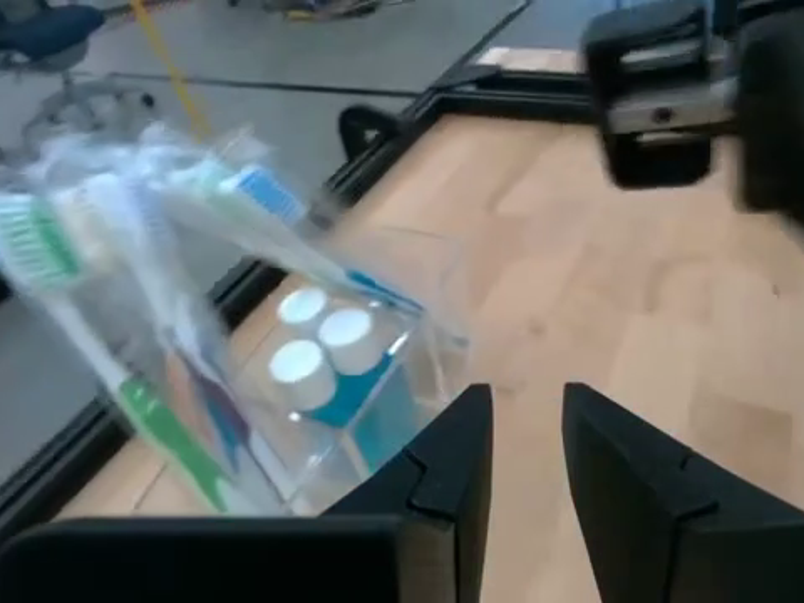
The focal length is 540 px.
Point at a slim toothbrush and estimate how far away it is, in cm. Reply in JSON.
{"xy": [124, 211], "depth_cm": 16.9}
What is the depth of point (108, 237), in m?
0.165
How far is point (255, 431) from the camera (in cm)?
20.4
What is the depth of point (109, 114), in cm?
306.5
